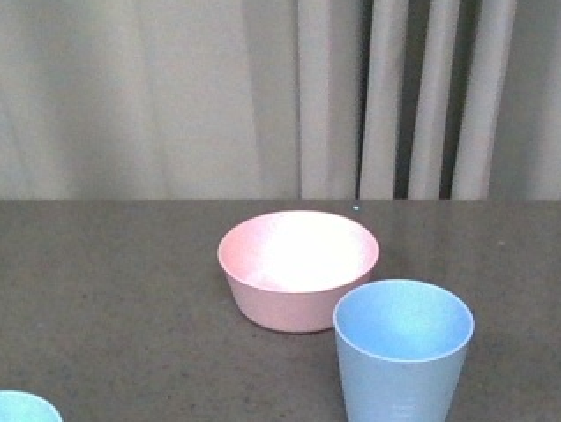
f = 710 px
measured depth of pixel (57, 80):
68.2 cm.
sensor-to-pixel (18, 244) distance:
64.4 cm.
measured depth of pixel (154, 180):
72.2 cm.
